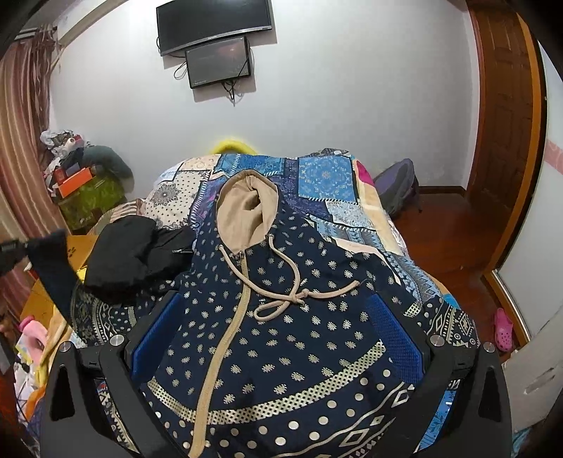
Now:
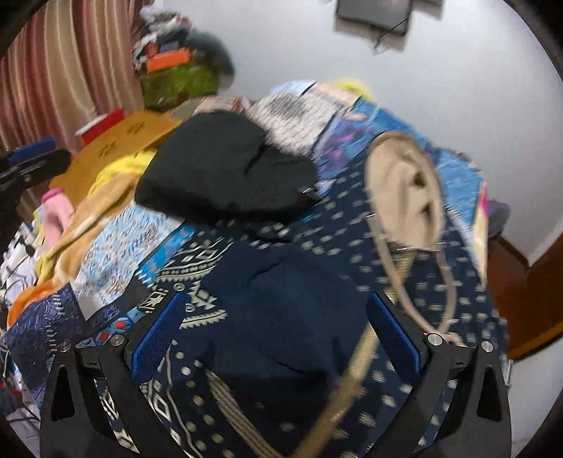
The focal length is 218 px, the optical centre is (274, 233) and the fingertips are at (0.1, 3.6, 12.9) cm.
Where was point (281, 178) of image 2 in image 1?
[164, 249]
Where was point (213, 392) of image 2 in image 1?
[154, 393]
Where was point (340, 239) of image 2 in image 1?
[207, 271]
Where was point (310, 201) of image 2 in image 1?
[187, 256]
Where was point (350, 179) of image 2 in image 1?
[207, 228]
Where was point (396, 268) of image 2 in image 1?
[240, 270]
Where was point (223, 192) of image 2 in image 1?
[129, 273]
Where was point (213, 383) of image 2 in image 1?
[154, 388]
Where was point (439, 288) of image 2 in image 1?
[279, 265]
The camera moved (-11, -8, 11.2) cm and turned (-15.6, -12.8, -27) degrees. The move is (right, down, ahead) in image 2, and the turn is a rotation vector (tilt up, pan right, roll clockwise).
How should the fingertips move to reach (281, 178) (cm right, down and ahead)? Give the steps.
Same point in image 1: (164, 249)
Lens distortion: too large to triangulate
Depth: about 33.2 cm
Right of the camera: about 1.1 cm
Down from the camera: about -8.6 cm
Offset = (right, down, depth) - fingertips = (1.1, -8.6, 33.2) - (0.1, 3.6, 12.9) = (1.0, -12.2, 20.3) cm
Would closing now pinch that exact spot? no
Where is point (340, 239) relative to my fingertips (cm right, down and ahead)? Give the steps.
Same point in image 1: (207, 271)
Lens distortion: too large to triangulate
Depth: about 25.8 cm
Right of the camera: about 8.0 cm
Down from the camera: about 0.8 cm
Offset = (right, down, depth) - fingertips = (8.0, 0.8, 25.8) - (0.1, 3.6, 12.9) = (7.9, -2.8, 12.9) cm
Would closing now pinch that exact spot? no
